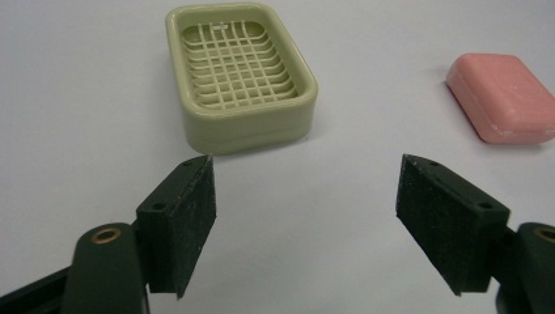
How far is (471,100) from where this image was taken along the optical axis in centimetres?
21.4

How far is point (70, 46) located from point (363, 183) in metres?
0.25

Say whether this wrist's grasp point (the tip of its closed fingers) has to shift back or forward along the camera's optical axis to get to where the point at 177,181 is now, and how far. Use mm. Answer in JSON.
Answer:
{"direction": "back", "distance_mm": 32}

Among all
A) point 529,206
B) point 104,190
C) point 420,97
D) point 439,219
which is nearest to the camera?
point 439,219

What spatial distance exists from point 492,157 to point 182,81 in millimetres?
218

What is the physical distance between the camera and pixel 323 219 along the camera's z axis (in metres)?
0.16

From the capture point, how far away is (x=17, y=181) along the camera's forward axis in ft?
0.52

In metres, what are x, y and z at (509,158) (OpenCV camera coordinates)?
(0.167, 0.001, 0.203)

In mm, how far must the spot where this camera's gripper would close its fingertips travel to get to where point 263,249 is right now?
57

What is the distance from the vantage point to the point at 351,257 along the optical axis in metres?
0.15

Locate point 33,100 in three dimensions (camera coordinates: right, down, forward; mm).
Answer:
(-166, -39, 192)

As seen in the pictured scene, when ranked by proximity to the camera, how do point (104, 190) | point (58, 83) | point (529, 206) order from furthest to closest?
1. point (58, 83)
2. point (529, 206)
3. point (104, 190)

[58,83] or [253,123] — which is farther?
[58,83]

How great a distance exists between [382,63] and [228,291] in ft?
0.73

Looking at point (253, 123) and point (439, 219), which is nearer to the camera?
point (439, 219)

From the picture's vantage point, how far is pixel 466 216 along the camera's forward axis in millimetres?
69

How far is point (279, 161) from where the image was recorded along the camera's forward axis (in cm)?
18.2

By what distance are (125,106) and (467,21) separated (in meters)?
0.36

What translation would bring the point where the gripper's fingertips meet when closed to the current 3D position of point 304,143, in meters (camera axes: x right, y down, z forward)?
(0.008, -0.017, 0.079)

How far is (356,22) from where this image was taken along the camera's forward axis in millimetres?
290

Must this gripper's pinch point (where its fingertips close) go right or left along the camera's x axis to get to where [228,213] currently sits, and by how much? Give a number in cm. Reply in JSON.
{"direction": "left", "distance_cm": 3.7}

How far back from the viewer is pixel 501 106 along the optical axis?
0.641ft

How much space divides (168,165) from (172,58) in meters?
0.07

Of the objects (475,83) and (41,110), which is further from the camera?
(475,83)

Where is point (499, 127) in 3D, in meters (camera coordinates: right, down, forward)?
(0.152, -0.020, 0.193)

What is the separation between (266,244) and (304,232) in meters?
0.02

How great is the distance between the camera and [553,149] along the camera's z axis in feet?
0.70
